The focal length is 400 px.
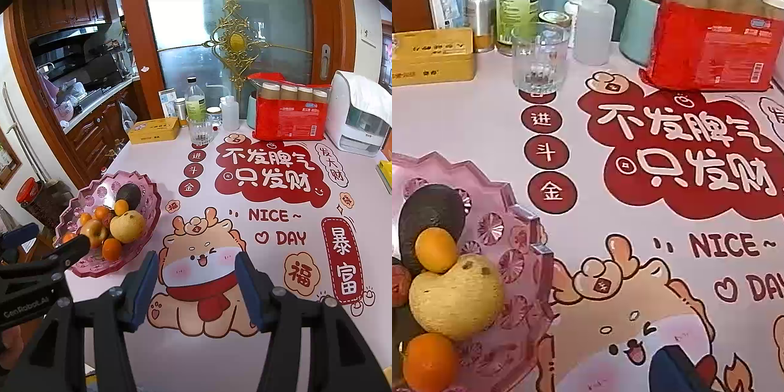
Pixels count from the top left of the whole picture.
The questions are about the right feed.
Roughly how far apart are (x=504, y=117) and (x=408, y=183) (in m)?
0.204

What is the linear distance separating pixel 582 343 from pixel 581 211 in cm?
14.8

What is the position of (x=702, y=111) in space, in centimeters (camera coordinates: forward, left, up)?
(62.3, -18.7, 13.6)

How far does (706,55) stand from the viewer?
607mm

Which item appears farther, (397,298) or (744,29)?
(744,29)

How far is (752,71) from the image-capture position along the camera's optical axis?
670 millimetres

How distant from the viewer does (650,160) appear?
513mm

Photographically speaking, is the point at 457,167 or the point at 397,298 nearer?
the point at 397,298

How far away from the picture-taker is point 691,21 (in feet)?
1.821

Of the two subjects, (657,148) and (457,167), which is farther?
(657,148)

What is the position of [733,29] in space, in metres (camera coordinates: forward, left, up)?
(0.589, -0.247, 0.268)

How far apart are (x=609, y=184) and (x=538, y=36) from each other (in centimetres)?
30.7

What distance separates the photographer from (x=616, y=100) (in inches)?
23.52

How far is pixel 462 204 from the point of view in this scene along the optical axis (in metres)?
0.334

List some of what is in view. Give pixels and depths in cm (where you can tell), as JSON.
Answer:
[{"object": "yellow tin", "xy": [416, 57], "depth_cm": 52.7}, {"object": "glass", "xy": [538, 64]}, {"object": "printed pink tablecloth", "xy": [692, 162], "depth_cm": 52.9}, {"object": "dark avocado", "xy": [429, 215], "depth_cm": 30.5}, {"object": "yellow pear", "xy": [456, 297], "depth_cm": 25.8}]

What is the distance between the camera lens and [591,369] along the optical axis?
1.043 feet

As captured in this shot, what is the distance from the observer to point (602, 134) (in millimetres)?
532

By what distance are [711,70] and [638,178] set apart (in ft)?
0.925
